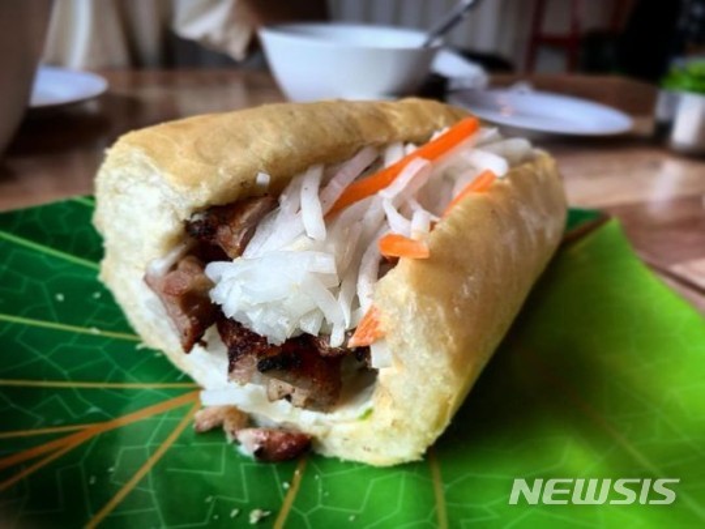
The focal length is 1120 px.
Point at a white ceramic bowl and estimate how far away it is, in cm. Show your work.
Position in the image: (346, 60)
Edge pixels: (266, 56), (430, 64)
Span in pixels = √((430 − 266)² + (64 − 56)²) = 164 px
True span ≈ 15.4 cm
Distance = focal length × true span ÷ span in pixels = 1120 × 15.4 ÷ 164 = 105.2 cm
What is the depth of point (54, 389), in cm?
65.4
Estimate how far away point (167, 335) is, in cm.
69.9
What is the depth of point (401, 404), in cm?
61.6
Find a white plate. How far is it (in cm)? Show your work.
Position in the image: (543, 111)
Edge pixels: (448, 98), (631, 124)
Span in pixels = √((631 − 448)² + (124 − 98)²) = 185 px
True span ≈ 20.0 cm
Distance = focal length × true span ÷ span in pixels = 1120 × 20.0 ÷ 185 = 121.1 cm
